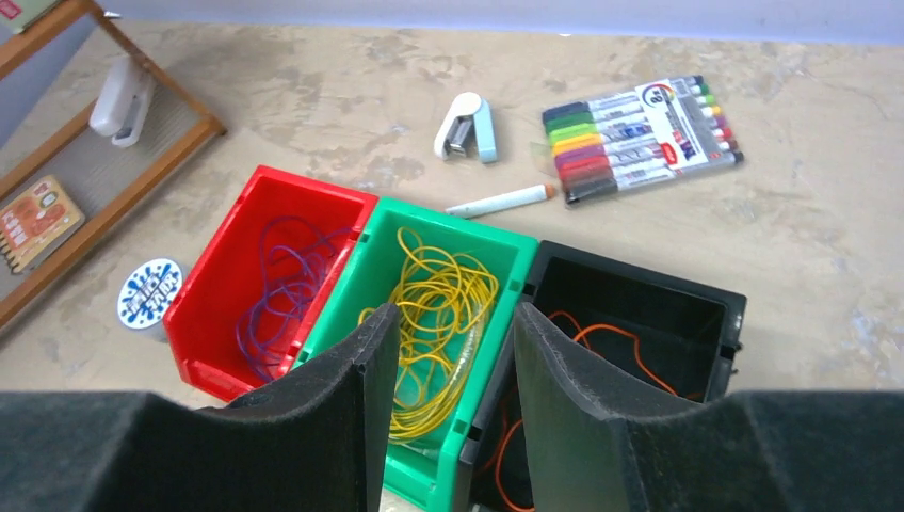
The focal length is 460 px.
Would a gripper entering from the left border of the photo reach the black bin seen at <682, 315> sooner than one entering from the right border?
No.
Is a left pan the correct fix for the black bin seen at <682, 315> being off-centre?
No.
